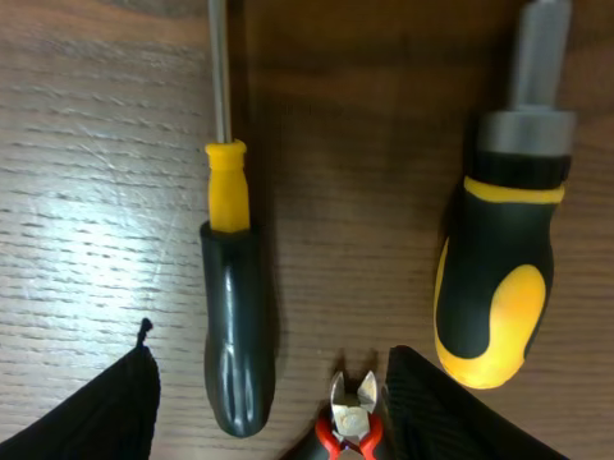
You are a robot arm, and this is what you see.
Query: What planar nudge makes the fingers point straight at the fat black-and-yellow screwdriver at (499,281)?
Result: 6.2 centimetres to the right; 1.1 centimetres up
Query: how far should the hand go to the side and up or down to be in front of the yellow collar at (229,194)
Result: 1.1 centimetres to the left; 3.3 centimetres up
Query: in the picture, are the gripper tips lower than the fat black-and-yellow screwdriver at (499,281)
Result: yes
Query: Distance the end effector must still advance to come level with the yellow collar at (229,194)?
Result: 3.4 centimetres
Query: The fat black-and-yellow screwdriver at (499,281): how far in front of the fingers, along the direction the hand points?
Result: 2.5 centimetres
